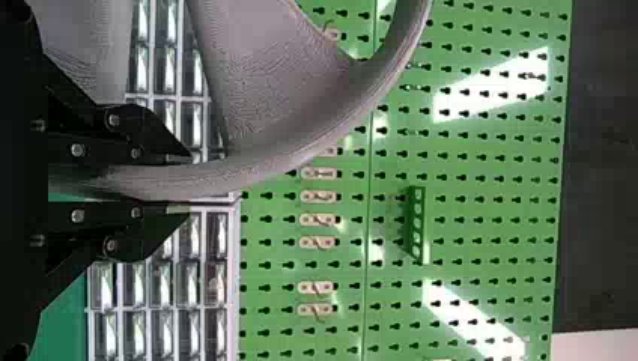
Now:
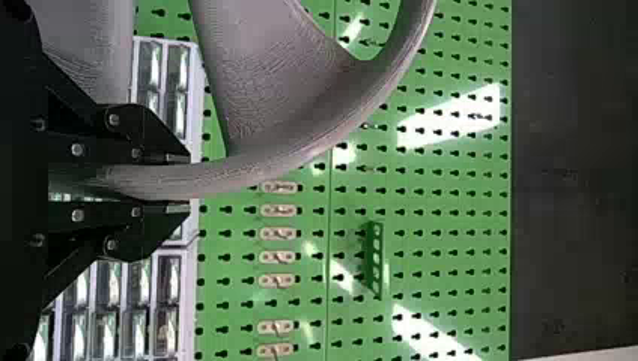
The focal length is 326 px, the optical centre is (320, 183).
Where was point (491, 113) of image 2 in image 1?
[544, 72]
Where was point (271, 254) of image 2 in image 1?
[311, 217]
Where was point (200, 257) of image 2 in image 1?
[243, 218]
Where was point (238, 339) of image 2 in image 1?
[280, 297]
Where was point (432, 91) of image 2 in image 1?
[480, 49]
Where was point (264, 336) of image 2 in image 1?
[304, 295]
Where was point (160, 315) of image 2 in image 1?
[209, 268]
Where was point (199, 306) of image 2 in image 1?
[242, 264]
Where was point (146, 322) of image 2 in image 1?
[197, 274]
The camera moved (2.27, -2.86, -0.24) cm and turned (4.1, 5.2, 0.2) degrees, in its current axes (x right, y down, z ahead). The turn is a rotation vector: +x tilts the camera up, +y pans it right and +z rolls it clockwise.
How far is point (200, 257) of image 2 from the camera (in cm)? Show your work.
In image 1: (243, 218)
Lens distortion: small
Without the rotation = (243, 218) rotated by (-4.1, -5.2, -0.2) degrees = (210, 243)
Parallax in y = 243 - 257 = -14 px
Pixels from centre = 243 - 183 = 60 px
Depth = (focal length * move down - pixels from centre * move ahead) / parallax = (326 * (-2.86) - 60 * (-0.24)) / (-14) = (-932.36 - (-14.4)) / (-14) = -917.96 / (-14) = 65.6 cm
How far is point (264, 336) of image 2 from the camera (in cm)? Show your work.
In image 1: (304, 295)
Lens distortion: small
Without the rotation = (304, 295) rotated by (-4.1, -5.2, -0.2) degrees = (274, 323)
Parallax in y = 323 - 336 = -13 px
Pixels from centre = 323 - 183 = 140 px
Depth = (focal length * move down - pixels from centre * move ahead) / parallax = (326 * (-2.86) - 140 * (-0.24)) / (-13) = (-932.36 - (-33.6)) / (-13) = -898.76 / (-13) = 69.1 cm
